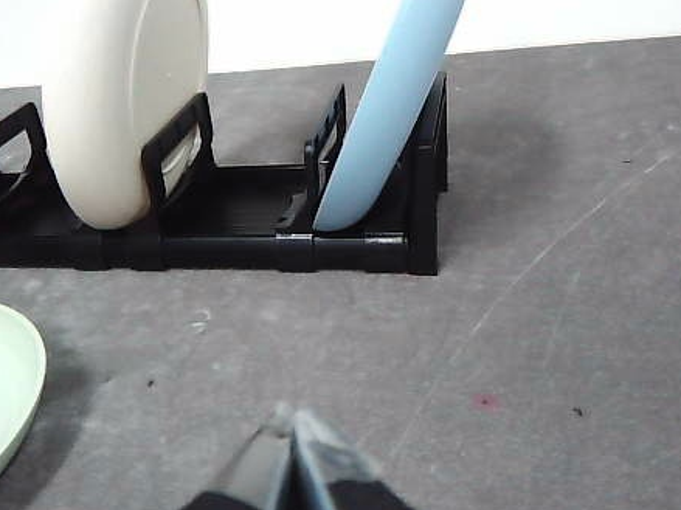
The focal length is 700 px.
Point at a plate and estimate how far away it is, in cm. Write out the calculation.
Position in the image: (411, 58)
Endpoints: (374, 65), (428, 88)
Size in pixels = sqrt((428 - 374)**2 + (88 - 65)**2) = 59 px
Real size ~ 2.8 cm
Distance from the camera = focal length * real size / size in pixels = 700 * 2.8 / 59 = 33.2 cm
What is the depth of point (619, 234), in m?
0.397
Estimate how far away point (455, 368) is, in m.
0.322
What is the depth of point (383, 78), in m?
0.316
